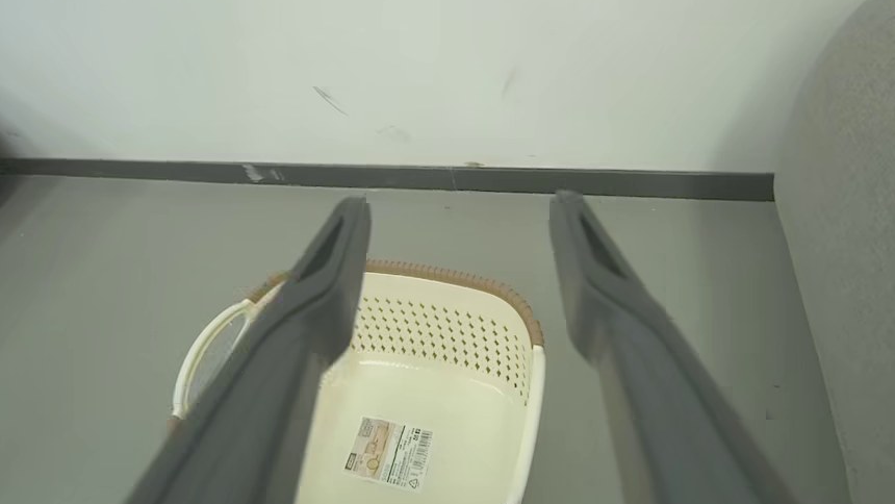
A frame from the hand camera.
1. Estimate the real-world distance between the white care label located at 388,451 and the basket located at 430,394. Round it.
7 centimetres
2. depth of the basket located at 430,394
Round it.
53 centimetres
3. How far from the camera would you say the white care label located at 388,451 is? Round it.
49 centimetres
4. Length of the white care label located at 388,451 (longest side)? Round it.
8 centimetres
